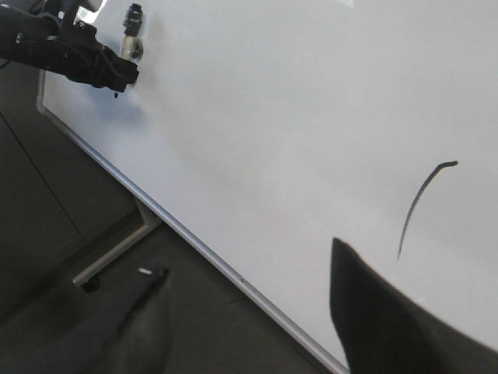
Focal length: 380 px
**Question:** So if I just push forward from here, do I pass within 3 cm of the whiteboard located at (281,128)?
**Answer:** no

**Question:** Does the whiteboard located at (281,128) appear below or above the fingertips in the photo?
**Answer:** above

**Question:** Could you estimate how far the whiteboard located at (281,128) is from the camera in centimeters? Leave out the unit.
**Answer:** 43.1

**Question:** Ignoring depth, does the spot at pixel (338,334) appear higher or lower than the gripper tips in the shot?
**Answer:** lower

